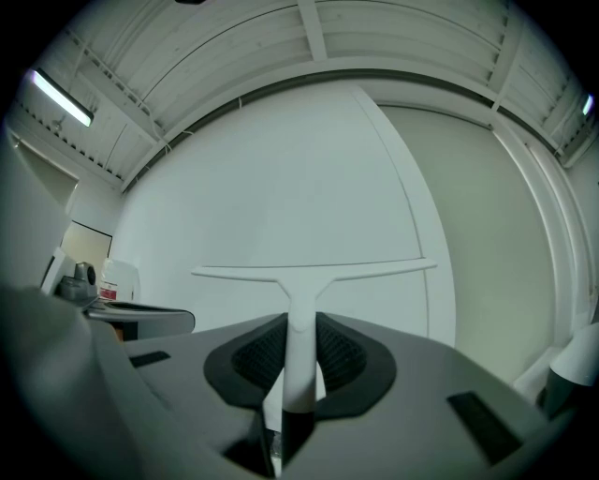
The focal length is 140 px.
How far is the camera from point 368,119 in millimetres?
470

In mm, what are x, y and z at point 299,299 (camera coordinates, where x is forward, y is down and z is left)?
(102, 44, 1)

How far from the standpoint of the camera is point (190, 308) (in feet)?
1.389

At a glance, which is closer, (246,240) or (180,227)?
(246,240)

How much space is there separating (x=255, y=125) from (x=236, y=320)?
0.975 m

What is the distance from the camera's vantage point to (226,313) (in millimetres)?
381

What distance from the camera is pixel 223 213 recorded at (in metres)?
0.504

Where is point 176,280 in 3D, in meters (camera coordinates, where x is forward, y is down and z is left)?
(0.483, 0.173, 0.540)

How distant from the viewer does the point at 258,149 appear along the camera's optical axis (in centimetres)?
57.4

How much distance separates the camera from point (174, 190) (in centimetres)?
72.6

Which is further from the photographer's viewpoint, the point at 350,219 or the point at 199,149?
the point at 199,149

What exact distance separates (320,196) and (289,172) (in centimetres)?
15.9

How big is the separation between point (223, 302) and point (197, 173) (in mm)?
761

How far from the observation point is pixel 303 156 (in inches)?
19.00

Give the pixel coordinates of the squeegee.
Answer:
[313,271]

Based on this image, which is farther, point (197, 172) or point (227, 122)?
point (227, 122)

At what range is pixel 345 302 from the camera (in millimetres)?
310

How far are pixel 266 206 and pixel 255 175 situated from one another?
6.83 inches
